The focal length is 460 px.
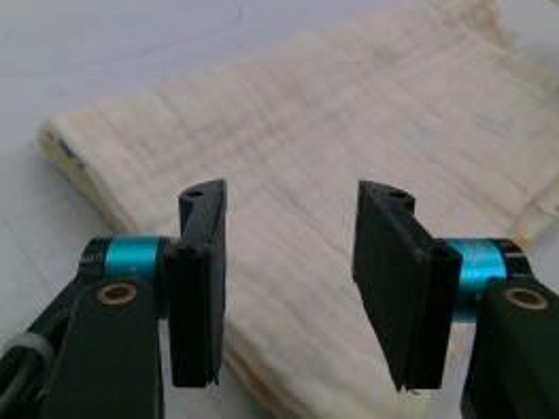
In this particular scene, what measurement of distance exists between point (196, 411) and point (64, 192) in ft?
0.263

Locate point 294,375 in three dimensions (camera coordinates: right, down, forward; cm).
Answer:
(0.4, 4.9, 13.7)

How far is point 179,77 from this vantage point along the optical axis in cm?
19.3

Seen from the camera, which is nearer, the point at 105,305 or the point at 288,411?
the point at 105,305

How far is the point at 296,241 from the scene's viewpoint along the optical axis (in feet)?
0.548

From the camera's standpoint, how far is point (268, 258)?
0.520 ft

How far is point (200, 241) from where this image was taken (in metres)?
0.076

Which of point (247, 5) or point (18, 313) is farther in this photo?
point (247, 5)

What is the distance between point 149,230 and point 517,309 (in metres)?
0.106

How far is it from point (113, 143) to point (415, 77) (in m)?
0.182

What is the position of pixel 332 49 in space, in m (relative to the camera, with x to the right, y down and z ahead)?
(0.028, -0.084, 0.244)

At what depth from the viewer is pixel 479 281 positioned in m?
0.080

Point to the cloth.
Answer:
(328, 135)

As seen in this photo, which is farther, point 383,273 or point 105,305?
point 383,273

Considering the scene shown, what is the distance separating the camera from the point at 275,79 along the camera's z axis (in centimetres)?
21.5

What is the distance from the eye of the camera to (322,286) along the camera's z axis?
15.9 centimetres

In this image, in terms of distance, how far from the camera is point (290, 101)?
8.36 inches

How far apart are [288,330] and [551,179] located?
180 mm
